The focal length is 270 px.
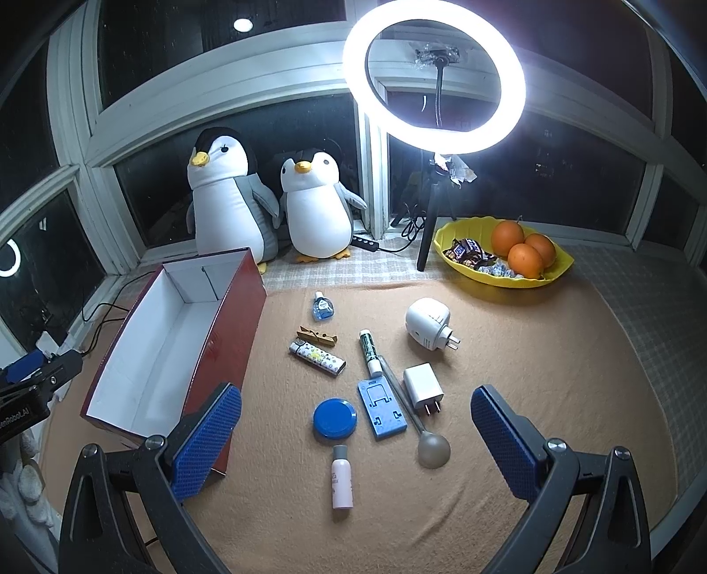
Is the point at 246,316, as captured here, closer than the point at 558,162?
Yes

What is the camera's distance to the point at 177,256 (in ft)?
1.991

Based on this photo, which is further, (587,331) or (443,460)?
(587,331)

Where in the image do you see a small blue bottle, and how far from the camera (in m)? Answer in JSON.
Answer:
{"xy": [321, 306], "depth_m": 0.415}

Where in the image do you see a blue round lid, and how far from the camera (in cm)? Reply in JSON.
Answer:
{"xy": [335, 418], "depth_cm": 29.1}

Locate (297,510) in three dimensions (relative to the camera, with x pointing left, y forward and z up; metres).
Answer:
(0.061, 0.225, -0.215)

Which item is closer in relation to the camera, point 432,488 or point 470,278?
point 432,488

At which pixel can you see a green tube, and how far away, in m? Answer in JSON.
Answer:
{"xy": [369, 351], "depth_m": 0.354}

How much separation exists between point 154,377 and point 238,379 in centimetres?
17.2

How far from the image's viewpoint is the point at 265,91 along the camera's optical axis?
349 millimetres

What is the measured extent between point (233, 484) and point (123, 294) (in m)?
0.594

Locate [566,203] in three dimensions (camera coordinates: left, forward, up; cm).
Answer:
(-57.0, 53.1, 27.8)

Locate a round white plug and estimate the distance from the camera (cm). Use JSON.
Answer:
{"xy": [427, 323], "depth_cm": 33.7}

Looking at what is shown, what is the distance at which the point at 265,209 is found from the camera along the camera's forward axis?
1.579 ft

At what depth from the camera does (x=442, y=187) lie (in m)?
0.431

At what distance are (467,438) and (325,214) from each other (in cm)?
41.2

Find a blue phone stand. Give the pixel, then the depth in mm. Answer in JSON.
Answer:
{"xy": [382, 409], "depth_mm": 303}

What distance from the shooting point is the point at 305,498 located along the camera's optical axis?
0.235m

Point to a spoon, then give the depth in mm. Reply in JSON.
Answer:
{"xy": [433, 453], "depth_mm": 257}

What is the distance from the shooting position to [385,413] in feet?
0.980

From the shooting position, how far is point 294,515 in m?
0.220

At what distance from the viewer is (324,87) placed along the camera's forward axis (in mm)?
365

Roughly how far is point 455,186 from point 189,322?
1.766 feet
